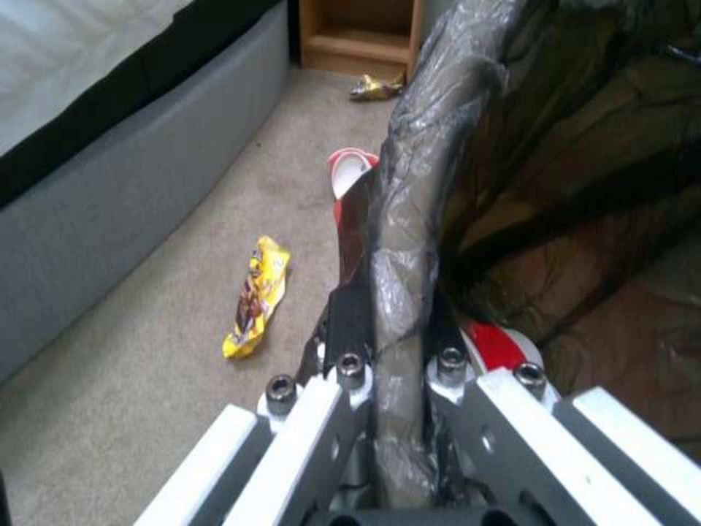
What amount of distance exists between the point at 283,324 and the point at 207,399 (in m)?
0.151

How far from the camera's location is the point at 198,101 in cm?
72.1

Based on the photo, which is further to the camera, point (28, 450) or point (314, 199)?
point (314, 199)

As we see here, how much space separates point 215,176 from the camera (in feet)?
2.744

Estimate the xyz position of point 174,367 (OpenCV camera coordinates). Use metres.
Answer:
(-0.271, 0.121, 0.556)

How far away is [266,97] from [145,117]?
45.4 centimetres

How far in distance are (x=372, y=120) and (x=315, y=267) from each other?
20.94 inches

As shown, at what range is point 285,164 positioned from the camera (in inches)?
36.35

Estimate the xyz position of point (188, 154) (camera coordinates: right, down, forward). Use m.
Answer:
(-0.323, -0.166, 0.724)

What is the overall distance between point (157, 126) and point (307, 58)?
2.618 ft

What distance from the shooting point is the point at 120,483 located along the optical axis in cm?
45.2

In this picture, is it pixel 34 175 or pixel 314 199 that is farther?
pixel 314 199

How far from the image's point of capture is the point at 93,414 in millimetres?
503

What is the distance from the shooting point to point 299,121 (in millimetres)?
1064

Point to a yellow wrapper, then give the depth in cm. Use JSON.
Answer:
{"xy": [258, 295], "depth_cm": 62.0}

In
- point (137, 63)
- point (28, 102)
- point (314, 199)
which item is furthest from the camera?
point (314, 199)

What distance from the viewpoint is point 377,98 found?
3.842 ft

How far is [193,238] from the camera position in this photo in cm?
73.3
